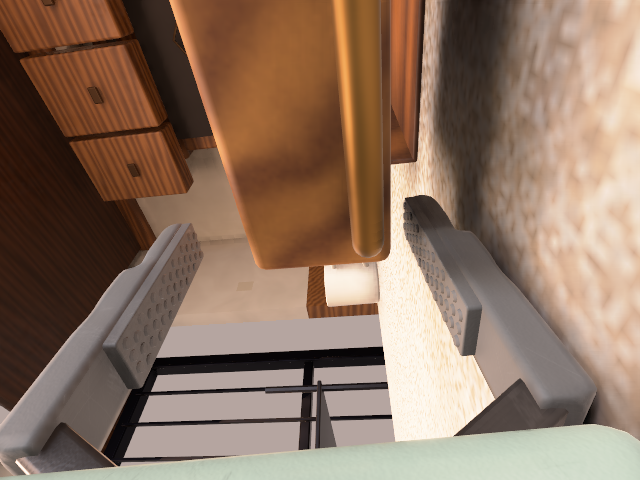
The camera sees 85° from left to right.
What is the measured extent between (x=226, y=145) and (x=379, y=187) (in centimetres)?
4.1

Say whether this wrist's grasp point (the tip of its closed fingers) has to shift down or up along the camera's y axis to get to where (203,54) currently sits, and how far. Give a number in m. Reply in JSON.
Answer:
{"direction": "up", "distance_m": 0.035}

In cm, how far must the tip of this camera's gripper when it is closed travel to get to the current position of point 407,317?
18.9

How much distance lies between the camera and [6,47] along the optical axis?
222.5 cm

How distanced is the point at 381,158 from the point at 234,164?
1.59 inches

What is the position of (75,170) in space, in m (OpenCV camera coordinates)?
(-1.877, -0.534, 2.704)

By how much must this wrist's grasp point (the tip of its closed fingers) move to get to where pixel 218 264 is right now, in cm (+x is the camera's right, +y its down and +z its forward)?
(-90.4, 22.5, 303.0)

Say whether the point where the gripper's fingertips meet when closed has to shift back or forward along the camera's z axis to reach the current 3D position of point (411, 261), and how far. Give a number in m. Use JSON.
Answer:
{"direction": "forward", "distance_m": 0.111}

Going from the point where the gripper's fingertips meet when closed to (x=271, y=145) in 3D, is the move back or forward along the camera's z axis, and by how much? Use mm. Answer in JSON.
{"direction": "back", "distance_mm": 46}

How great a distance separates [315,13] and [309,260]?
0.219 feet

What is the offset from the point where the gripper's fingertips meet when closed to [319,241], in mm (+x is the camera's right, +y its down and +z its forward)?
(7, 5, -27)

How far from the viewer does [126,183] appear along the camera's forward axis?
257.1 centimetres

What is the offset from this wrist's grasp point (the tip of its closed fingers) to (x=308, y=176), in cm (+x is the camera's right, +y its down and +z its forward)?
(0.5, -1.2, -4.1)

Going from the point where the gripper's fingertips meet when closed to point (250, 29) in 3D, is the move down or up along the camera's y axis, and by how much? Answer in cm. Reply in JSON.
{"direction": "up", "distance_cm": 3.8}

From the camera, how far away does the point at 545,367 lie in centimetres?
6.1

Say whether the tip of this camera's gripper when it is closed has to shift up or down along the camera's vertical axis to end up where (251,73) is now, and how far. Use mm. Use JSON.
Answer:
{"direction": "up", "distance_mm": 32}

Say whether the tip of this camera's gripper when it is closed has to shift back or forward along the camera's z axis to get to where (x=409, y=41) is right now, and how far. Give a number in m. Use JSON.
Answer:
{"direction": "forward", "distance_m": 0.040}

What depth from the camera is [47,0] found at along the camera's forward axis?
184.8 centimetres

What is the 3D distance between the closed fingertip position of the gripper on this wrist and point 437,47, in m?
0.088

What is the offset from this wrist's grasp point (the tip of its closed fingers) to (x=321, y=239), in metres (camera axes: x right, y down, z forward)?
(0.008, 0.005, -0.028)
